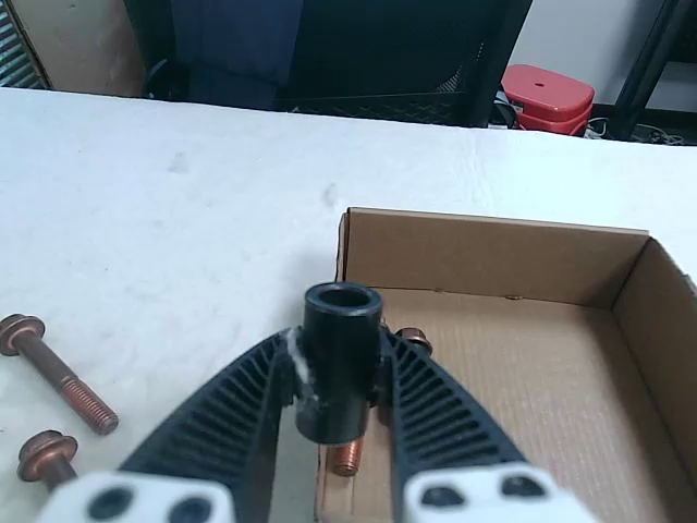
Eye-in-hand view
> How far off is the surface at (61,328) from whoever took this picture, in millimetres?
278 mm
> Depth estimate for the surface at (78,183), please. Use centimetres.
38.3 cm
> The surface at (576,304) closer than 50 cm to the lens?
yep
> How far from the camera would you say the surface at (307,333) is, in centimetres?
12.3 cm
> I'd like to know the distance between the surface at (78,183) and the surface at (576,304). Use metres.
0.376 m
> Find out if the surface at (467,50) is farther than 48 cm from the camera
yep
